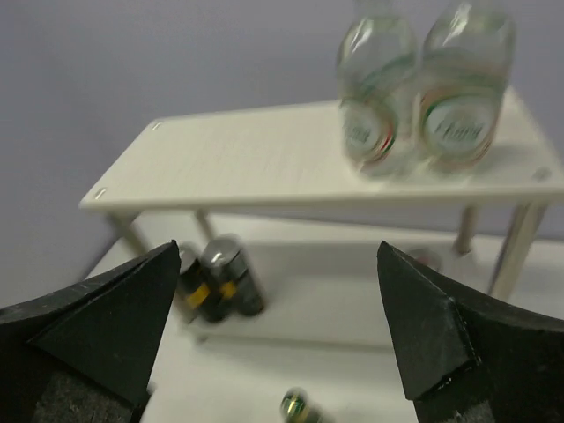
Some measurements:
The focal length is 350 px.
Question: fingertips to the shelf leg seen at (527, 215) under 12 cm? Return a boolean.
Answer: false

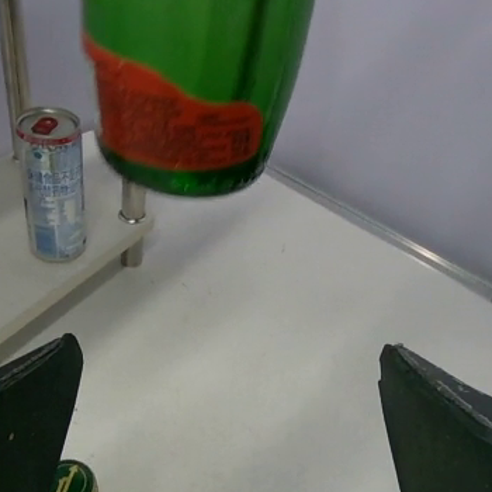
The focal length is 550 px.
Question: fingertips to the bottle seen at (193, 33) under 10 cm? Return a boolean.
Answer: true

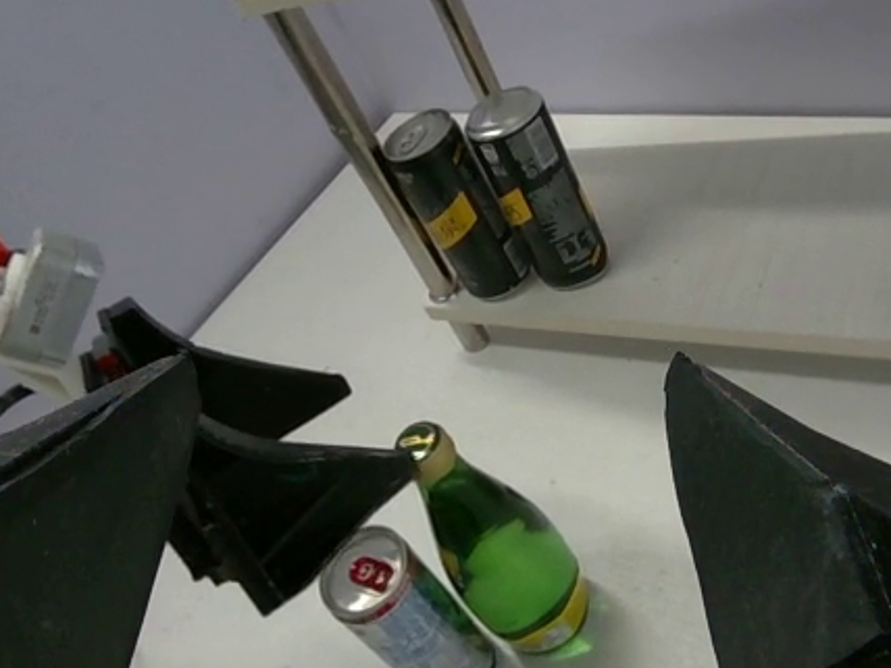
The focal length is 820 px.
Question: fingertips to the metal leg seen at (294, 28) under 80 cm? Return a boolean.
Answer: true

